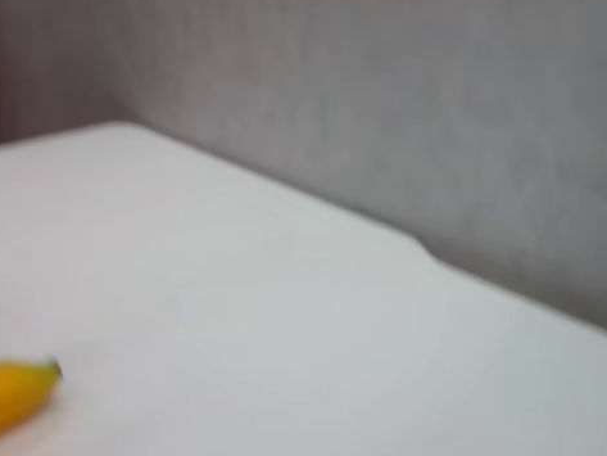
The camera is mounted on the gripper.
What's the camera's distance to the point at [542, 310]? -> 25in
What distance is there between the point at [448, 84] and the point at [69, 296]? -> 14in
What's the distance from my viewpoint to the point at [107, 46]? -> 38in
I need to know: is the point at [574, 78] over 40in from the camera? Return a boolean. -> false
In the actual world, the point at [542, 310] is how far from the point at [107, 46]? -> 24in
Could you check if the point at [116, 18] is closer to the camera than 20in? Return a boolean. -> false
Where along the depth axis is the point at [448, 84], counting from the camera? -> 26in
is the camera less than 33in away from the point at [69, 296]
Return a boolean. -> true
